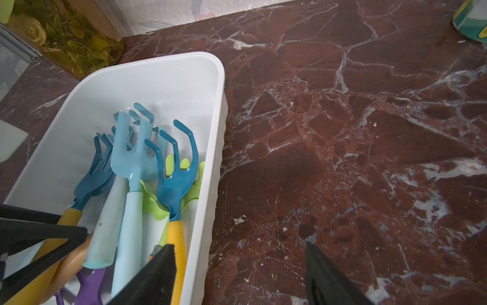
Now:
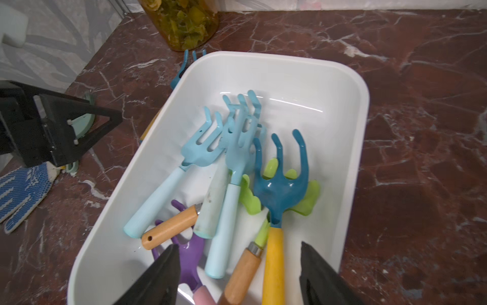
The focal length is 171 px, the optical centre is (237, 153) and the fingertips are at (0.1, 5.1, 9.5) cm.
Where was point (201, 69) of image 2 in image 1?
[87, 91]
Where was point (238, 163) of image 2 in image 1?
[132, 168]
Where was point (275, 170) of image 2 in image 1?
[173, 166]
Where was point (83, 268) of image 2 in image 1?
out of view
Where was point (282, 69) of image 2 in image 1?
[165, 71]
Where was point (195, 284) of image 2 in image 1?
out of view
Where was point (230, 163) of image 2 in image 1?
[121, 172]
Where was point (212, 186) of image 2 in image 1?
[104, 207]
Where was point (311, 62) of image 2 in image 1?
[181, 57]
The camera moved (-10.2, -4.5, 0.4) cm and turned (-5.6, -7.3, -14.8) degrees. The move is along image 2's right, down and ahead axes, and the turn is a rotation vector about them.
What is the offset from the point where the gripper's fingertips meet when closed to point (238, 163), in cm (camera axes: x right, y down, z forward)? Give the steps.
In image 1: (132, 168)
Lens distortion: small
Corrected for the turn = (132, 168) rotated by (5.6, 7.3, 14.8) degrees = (161, 128)
Shift in x = 161 - 238 = -77 px
Pixels from centre = 161 - 237 = -76 px
Depth = (focal length * move right - pixels from centre * move ahead) / shift = (171 * (-10.2) - (-76) * 0.4) / (-77) = (-1744.2 - (-30.4)) / (-77) = -1713.8 / (-77) = 22.3 cm
Right of the camera ~ 0.0 cm
Down from the camera ~ 1.2 cm
Offset = (right, down, depth) - fingertips = (0.0, 1.2, 22.3) - (0.1, 5.1, 9.5) = (-0.1, -3.9, 12.8) cm
If I closed now, would that point be between the fingertips? no
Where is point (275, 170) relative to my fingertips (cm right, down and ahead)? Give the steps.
In image 1: (173, 166)
Lens distortion: small
Corrected for the turn = (173, 166) rotated by (5.6, 7.3, 14.8) degrees = (198, 136)
Shift in x = 198 - 275 = -77 px
Pixels from centre = 198 - 237 = -39 px
Depth = (focal length * move right - pixels from centre * move ahead) / shift = (171 * (-10.2) - (-39) * 0.4) / (-77) = (-1744.2 - (-15.6)) / (-77) = -1728.6 / (-77) = 22.4 cm
Right of the camera = (x - centre x) * depth / focal length = (275 - 237) * 22.4 / 171 = 5.0 cm
Down from the camera = (y - centre y) * depth / focal length = (170 - 153) * 22.4 / 171 = 2.2 cm
Offset = (right, down, depth) - fingertips = (5.0, 2.2, 22.4) - (0.1, 5.1, 9.5) = (4.9, -2.9, 12.9) cm
If I closed now, would that point be between the fingertips? no
